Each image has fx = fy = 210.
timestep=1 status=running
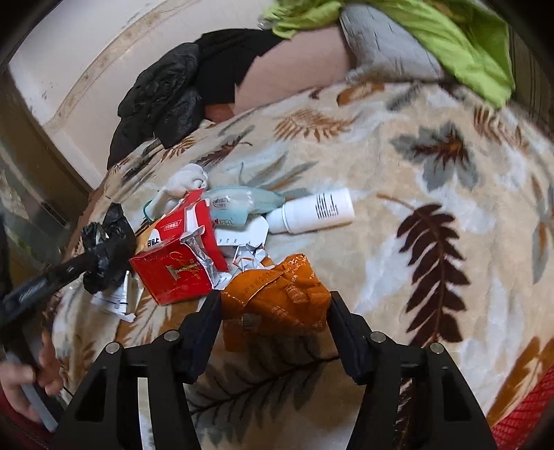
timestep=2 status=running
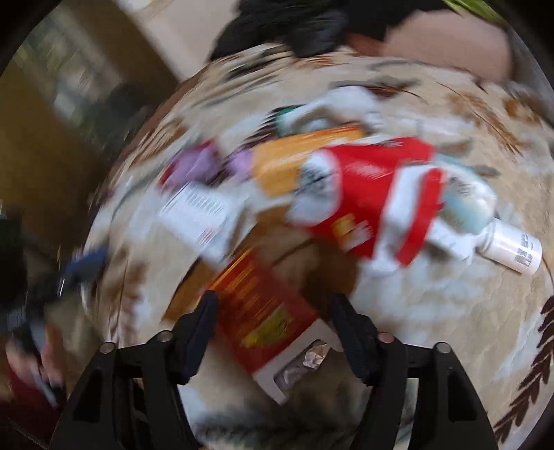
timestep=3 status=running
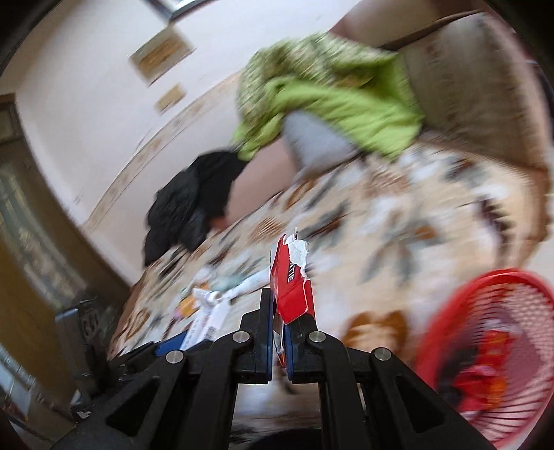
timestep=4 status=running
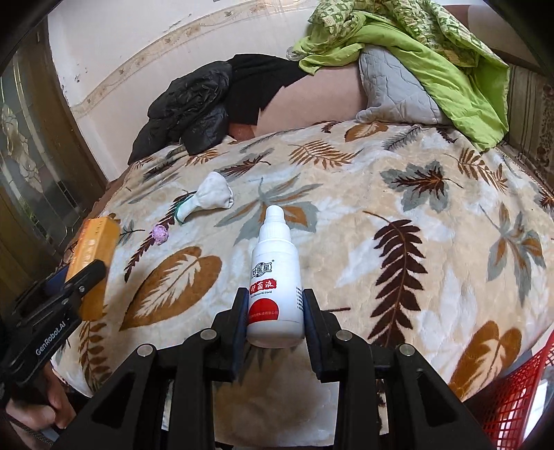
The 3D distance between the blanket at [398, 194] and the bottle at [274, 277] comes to twenty-five centimetres.
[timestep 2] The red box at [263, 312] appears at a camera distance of eleven centimetres.
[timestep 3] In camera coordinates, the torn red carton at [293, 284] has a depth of ten centimetres.
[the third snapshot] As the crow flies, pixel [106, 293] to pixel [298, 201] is one hundred thirty-one centimetres.
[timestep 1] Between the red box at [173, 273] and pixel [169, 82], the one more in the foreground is the red box at [173, 273].
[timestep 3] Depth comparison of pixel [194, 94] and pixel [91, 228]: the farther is pixel [91, 228].
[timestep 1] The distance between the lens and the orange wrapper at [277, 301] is eleven centimetres.
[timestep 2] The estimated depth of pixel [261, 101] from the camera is twenty-seven centimetres.
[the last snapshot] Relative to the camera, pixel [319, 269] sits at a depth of twenty-one centimetres.
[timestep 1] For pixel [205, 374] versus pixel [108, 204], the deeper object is pixel [108, 204].
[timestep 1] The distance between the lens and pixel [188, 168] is twenty-seven centimetres.
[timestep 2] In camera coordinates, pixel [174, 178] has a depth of twenty-one centimetres.
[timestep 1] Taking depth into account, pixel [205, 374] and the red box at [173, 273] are nine centimetres apart.
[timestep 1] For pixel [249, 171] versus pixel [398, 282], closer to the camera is pixel [398, 282].
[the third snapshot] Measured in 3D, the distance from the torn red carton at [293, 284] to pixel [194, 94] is one hundred eighteen centimetres.
